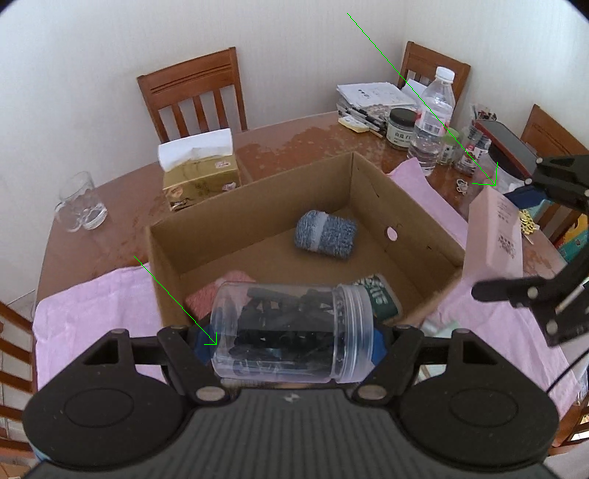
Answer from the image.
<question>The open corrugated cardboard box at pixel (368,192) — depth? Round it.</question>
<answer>~36 cm.</answer>
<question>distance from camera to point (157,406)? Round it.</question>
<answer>~5 cm.</answer>
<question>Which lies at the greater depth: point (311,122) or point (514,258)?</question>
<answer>Point (311,122).</answer>
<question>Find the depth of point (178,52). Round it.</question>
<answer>~75 cm.</answer>
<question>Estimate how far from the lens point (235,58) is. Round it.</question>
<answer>~84 cm.</answer>
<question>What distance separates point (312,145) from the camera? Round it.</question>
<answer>~56 cm.</answer>
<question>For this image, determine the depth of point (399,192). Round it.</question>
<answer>~30 cm.</answer>
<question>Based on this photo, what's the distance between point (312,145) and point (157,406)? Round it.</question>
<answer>~57 cm.</answer>
